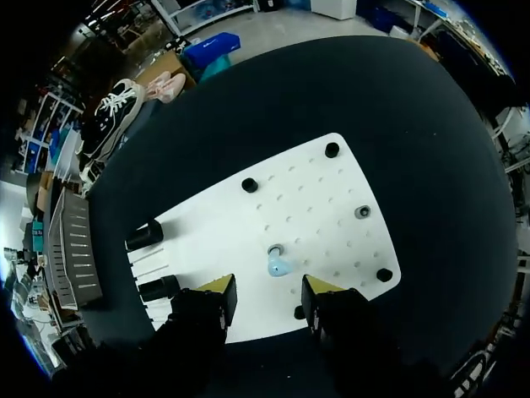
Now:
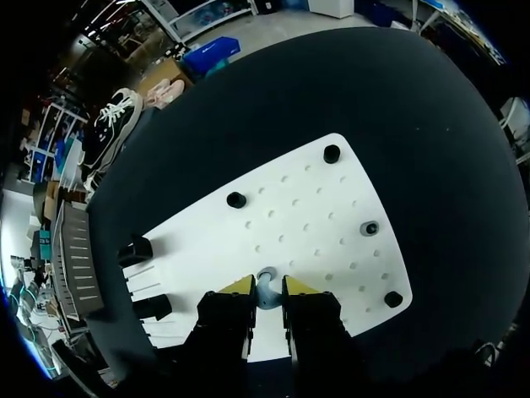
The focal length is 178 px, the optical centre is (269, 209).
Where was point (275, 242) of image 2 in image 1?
[283, 222]
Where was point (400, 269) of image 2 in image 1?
[389, 248]
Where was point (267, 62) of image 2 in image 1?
[275, 64]
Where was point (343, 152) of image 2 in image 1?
[341, 149]
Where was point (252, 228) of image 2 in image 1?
[263, 210]
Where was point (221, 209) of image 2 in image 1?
[235, 193]
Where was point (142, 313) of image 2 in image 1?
[153, 294]
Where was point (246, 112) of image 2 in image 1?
[256, 109]
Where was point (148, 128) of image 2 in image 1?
[157, 118]
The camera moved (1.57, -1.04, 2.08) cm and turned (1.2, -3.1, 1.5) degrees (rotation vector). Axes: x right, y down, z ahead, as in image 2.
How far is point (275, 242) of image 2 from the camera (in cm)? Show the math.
In image 1: (283, 222)
Lens distortion: small
With the camera's turn undone = (283, 222) rotated by (-1.2, 3.1, -1.5) degrees = (293, 225)
Disparity in x = 293 − 275 = 18 px
Pixels from centre = 293 − 269 = 24 px
Depth = (focal length × move right − pixels from centre × move ahead) / disparity = (178 × 1.57 − 24 × 2.08) / 18 = (279.46 − 49.92) / 18 = 229.54 / 18 = 12.8 cm
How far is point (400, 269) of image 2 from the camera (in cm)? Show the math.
In image 1: (389, 248)
Lens distortion: too large to triangulate
Depth ≈ 10.4 cm
